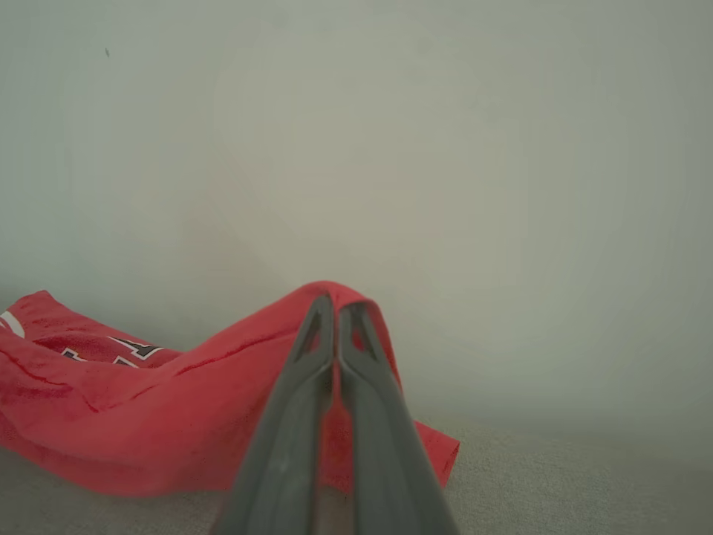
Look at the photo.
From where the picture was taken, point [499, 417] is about 405 mm away.
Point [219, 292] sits 429 mm from the camera.
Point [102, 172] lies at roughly 405 mm from the camera.
